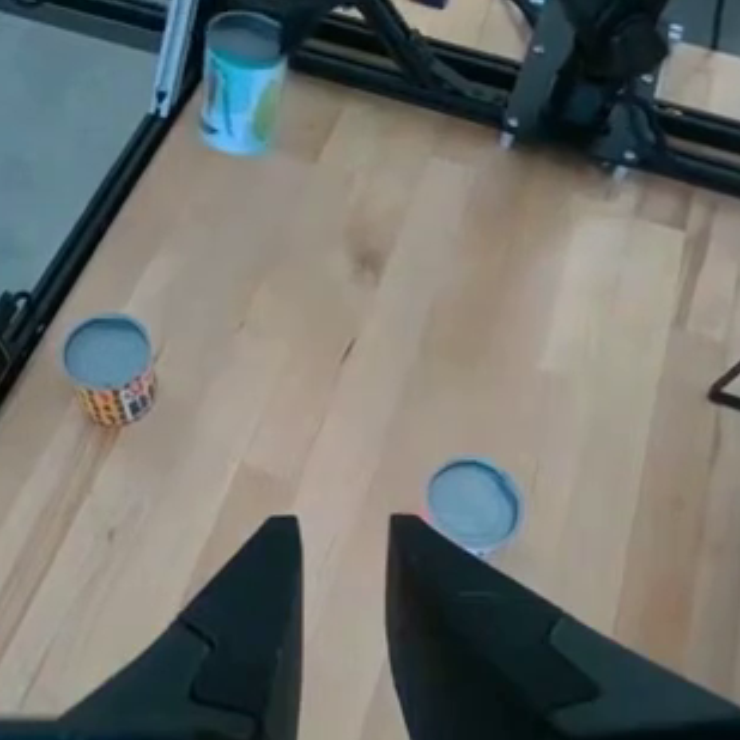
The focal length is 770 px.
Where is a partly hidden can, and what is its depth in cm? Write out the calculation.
Pixel: (108, 350)
Edge pixels: (89, 318), (139, 417)
Apparent size = √((139 − 89)² + (417 − 318)²) = 111 px
Physical size ≈ 8.2 cm
Depth = focal length × physical size / apparent size = 770 × 8.2 / 111 = 56.9 cm
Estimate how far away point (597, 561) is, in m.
0.547
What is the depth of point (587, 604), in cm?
53.3
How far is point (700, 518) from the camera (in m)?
0.562
